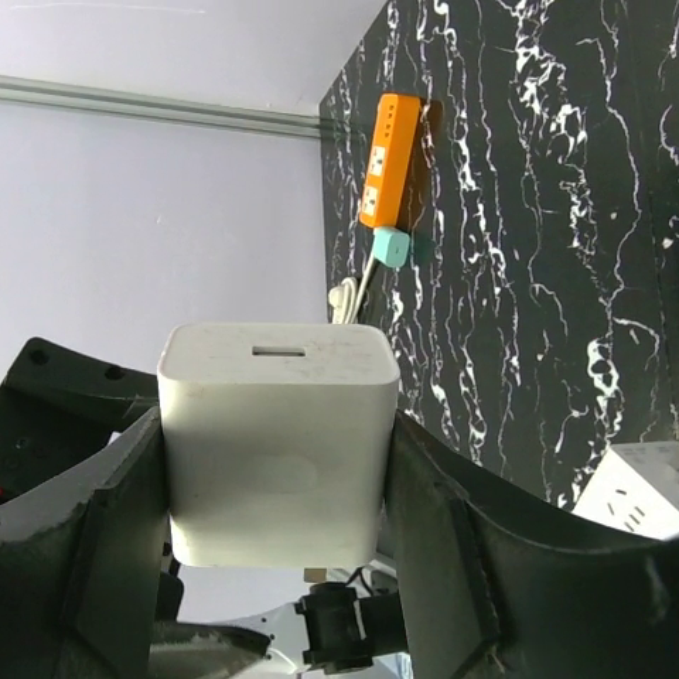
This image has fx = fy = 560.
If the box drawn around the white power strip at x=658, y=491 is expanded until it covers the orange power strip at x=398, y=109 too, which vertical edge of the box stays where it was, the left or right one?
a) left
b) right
b
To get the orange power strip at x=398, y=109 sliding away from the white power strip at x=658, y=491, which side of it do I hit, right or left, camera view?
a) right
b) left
a
